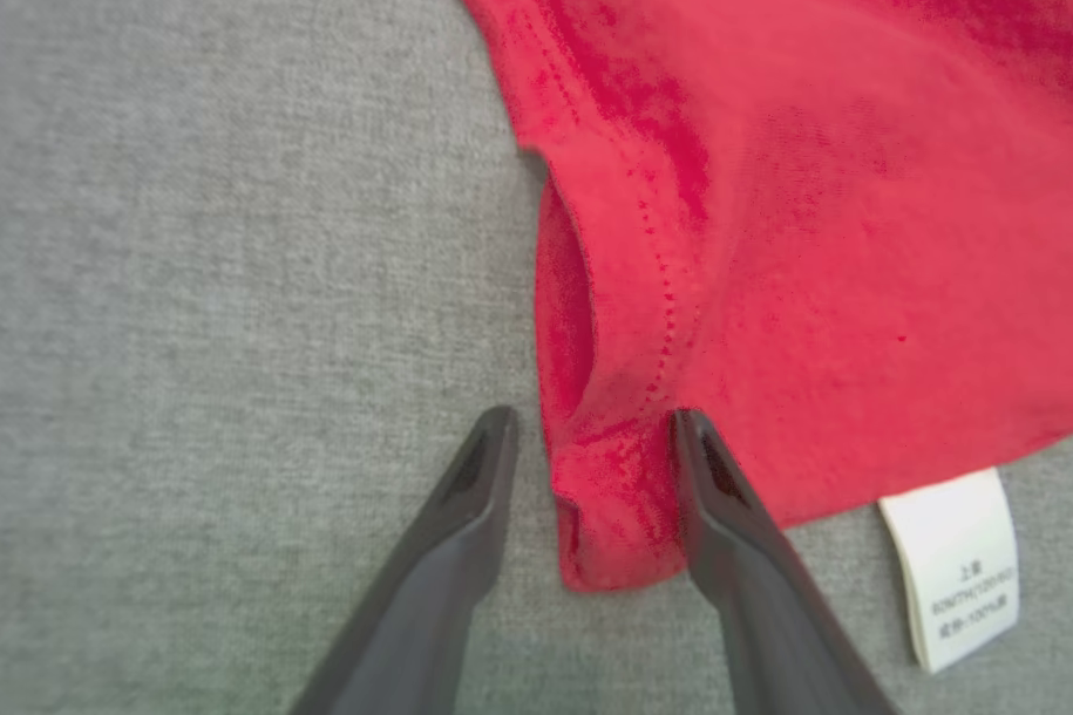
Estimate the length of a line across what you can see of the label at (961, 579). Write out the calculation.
Real span ≈ 3.3 cm
Endpoints: (938, 484), (979, 648)
Span in pixels = √((979 - 938)² + (648 - 484)²) = 169 px
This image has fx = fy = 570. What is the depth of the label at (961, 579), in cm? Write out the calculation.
Depth = focal length × real span / span in pixels = 570 × 3.3 / 169 = 11.1 cm
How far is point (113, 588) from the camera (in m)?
0.077
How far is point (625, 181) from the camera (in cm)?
10.6
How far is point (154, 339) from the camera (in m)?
0.084
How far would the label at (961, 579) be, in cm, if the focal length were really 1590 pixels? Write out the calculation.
Depth = focal length × real span / span in pixels = 1590 × 3.3 / 169 = 31.0 cm
